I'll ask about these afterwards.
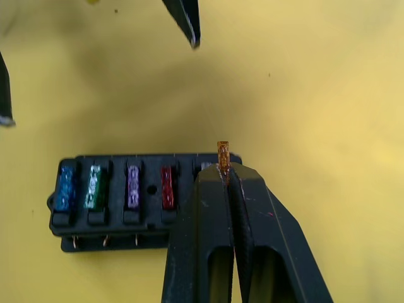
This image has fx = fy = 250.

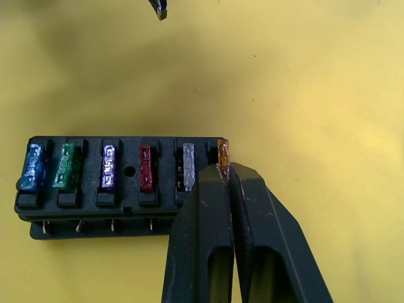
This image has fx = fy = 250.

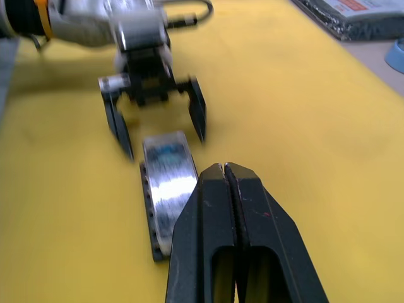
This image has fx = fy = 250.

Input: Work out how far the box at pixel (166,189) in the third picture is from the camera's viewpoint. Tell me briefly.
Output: It's roughly 18.8cm from the lens.
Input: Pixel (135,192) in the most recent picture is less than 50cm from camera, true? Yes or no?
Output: Yes
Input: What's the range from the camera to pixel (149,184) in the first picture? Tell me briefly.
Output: I'd say 12.4cm.
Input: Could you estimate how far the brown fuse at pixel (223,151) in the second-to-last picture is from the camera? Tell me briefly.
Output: Looks like 10.9cm.
